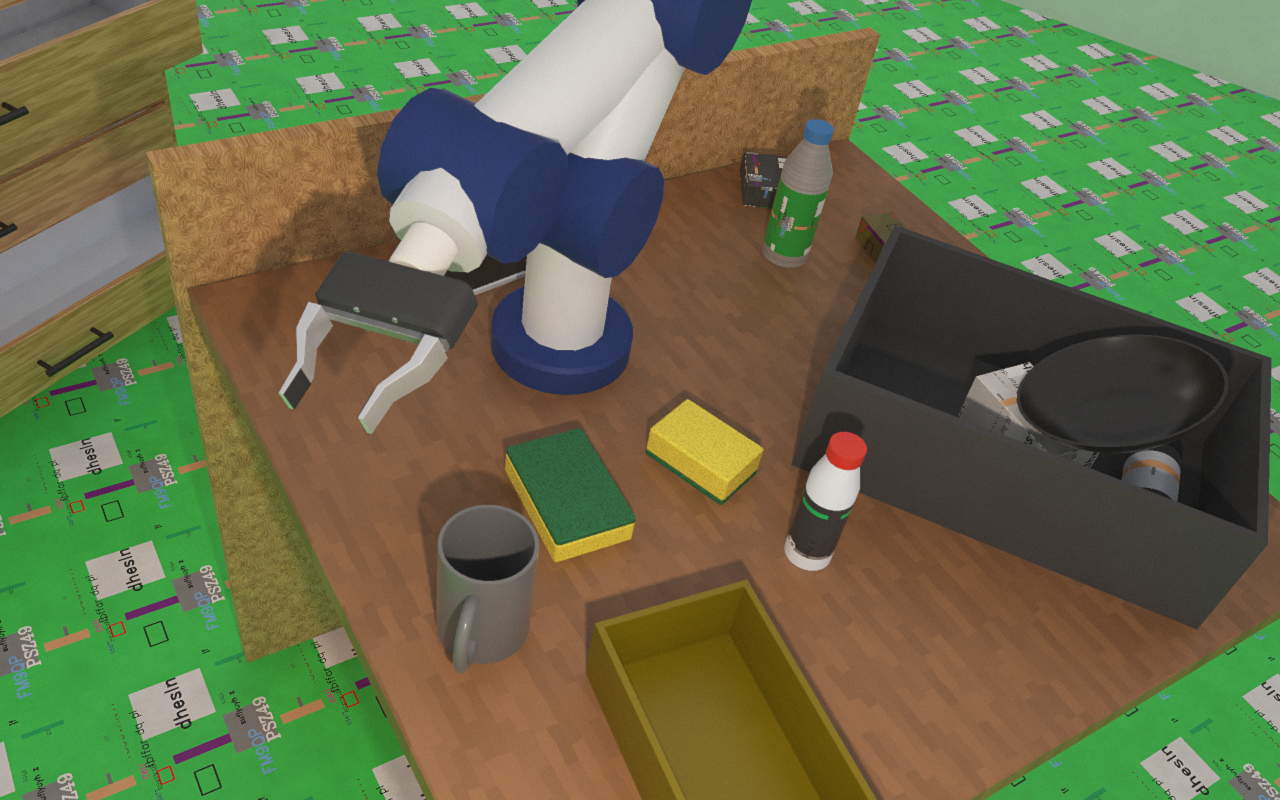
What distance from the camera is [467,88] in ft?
9.188

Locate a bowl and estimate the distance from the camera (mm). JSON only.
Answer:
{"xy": [1122, 393], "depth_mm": 1054}

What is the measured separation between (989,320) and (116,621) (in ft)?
4.141

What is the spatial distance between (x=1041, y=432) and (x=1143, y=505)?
10.5cm

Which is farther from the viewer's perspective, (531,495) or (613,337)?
(613,337)

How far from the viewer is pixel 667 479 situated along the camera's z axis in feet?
3.394

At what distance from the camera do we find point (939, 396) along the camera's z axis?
1163mm

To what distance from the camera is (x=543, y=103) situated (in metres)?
0.909

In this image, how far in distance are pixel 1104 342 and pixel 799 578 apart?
385 millimetres

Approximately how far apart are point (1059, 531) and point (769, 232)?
18.71 inches

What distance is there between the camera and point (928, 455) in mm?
995

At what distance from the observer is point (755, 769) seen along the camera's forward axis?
0.836 meters

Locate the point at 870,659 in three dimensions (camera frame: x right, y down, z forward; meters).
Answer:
(0.188, 0.211, 0.924)

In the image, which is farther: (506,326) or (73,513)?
(73,513)

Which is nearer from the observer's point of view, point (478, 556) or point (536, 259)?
point (478, 556)

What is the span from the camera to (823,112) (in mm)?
1469

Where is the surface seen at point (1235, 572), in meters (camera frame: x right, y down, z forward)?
(0.493, 0.143, 0.939)

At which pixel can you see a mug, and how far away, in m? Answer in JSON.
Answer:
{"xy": [479, 603], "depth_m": 0.812}

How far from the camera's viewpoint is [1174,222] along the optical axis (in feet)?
9.183
